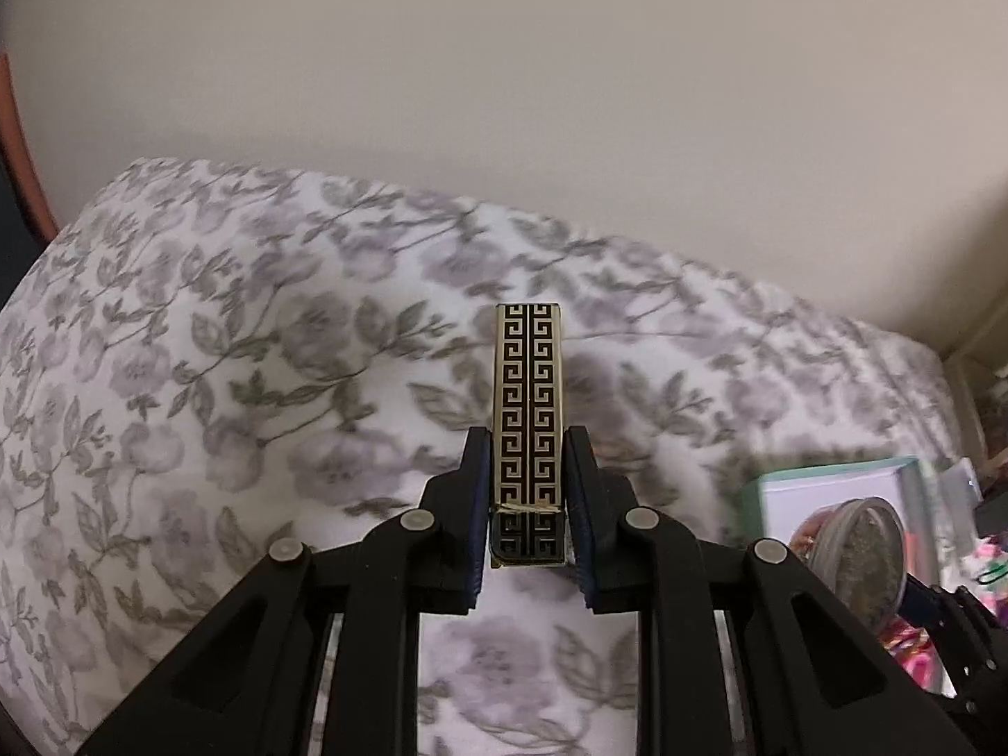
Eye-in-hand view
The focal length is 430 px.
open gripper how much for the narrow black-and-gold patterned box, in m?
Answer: 0.019 metres
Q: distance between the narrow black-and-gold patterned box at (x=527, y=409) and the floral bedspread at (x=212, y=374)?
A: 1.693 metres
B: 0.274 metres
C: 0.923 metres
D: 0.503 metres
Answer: B
